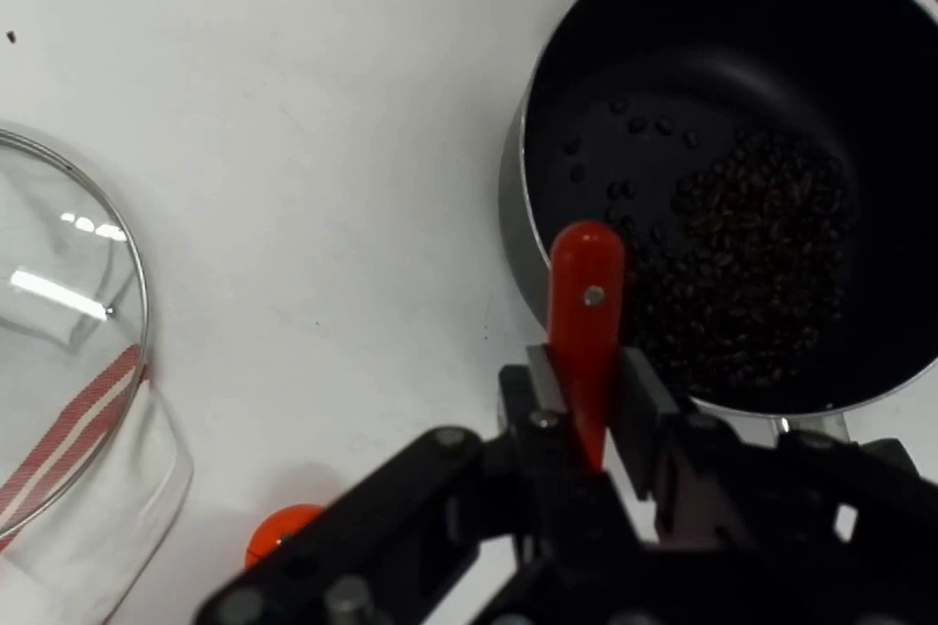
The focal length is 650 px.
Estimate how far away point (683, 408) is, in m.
0.14
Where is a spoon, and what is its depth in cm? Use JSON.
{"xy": [585, 276], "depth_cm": 15.6}
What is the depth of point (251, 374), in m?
0.38
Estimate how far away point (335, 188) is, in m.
0.40
